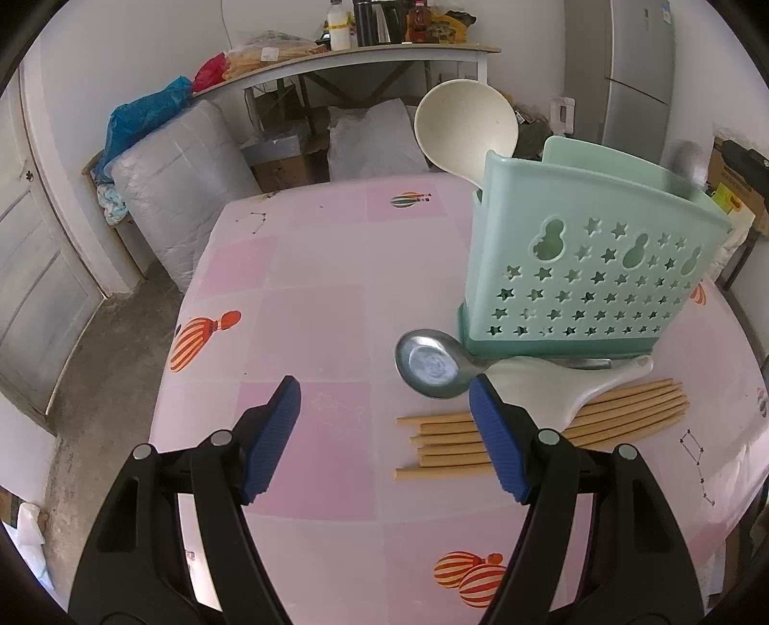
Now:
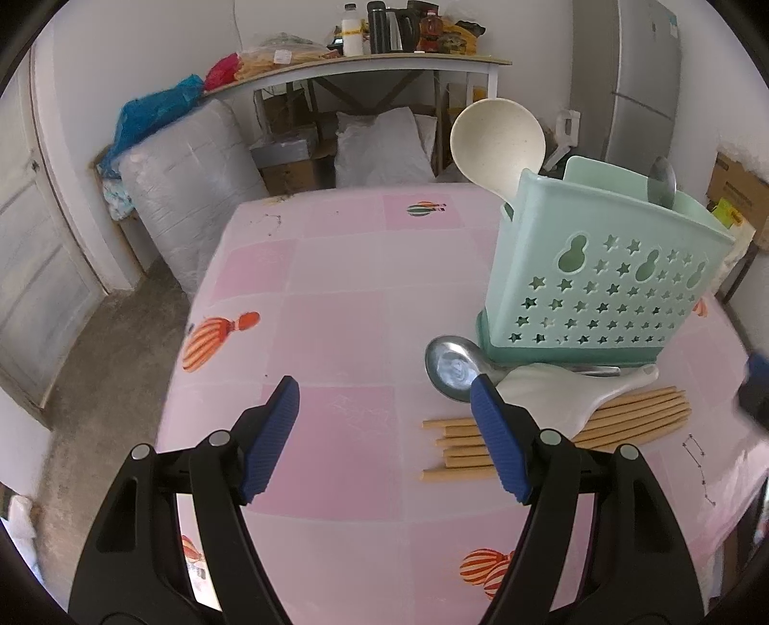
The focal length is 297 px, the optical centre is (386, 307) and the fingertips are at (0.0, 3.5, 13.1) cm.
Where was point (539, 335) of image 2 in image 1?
[521, 328]
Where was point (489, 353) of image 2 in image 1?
[468, 347]
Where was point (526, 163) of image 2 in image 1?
[495, 145]
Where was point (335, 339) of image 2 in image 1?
[313, 335]
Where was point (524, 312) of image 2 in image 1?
[500, 303]
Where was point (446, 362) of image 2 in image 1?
[420, 357]
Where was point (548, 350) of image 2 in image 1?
[531, 343]
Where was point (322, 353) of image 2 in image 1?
[300, 349]
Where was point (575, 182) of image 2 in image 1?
[550, 163]
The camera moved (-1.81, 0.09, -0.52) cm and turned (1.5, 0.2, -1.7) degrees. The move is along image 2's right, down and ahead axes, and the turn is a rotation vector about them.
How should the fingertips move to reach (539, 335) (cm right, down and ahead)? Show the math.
Match in image 1: (521, 328)
Lens distortion: too large to triangulate
Depth by eye ≈ 17.5 cm
Right of the camera ≈ 10.0 cm
Down from the camera ≈ 1.8 cm
Offset = (right, down, depth) - fingertips = (10.0, 1.8, 17.5) - (0.0, 3.5, 13.1) = (10.0, -1.7, 4.4) cm
Would closing now pinch that exact spot? no
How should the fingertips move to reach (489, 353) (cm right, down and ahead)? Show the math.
Match in image 1: (468, 347)
Lens distortion: too large to triangulate
Depth by eye ≈ 19.3 cm
Right of the camera ≈ 7.0 cm
Down from the camera ≈ 3.1 cm
Offset = (right, down, depth) - fingertips = (7.0, 3.1, 19.3) - (0.0, 3.5, 13.1) = (7.0, -0.4, 6.2) cm
Would closing now pinch that exact spot? no
